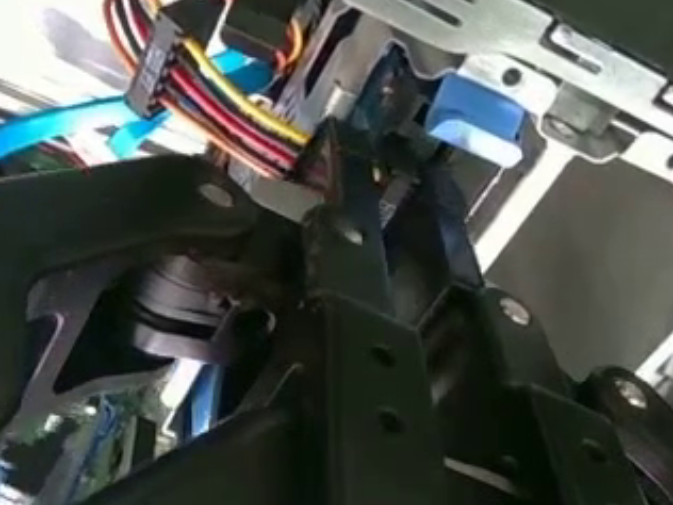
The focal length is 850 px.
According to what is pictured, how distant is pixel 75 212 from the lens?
9.3 centimetres

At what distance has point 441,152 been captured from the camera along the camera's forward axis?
0.510 feet

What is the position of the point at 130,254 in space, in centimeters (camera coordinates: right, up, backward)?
(-2.3, 0.0, -9.4)

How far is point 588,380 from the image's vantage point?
4.69 inches

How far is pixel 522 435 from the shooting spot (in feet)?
0.318

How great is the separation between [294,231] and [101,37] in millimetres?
209

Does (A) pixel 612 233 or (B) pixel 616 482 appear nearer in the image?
(B) pixel 616 482

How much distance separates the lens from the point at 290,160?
5.92 inches

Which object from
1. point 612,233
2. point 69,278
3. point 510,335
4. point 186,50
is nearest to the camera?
point 69,278

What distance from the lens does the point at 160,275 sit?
102 mm

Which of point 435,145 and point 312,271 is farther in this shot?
point 435,145

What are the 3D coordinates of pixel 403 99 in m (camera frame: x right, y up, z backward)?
(0.012, 0.027, -0.149)

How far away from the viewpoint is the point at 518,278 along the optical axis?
0.270 m

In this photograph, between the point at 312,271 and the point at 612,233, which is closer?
the point at 312,271

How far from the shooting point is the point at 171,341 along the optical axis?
0.348 ft

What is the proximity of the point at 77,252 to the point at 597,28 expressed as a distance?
0.079m

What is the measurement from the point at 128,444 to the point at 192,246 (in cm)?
25.6

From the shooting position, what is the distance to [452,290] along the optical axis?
12.8 cm

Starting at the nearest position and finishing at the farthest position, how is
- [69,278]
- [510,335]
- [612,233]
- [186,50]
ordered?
[69,278]
[510,335]
[186,50]
[612,233]

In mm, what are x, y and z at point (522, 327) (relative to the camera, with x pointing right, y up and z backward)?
(27, -11, -123)

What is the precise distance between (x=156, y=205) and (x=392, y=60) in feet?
0.212

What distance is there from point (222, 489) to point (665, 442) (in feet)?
0.210

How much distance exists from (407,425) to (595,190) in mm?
177
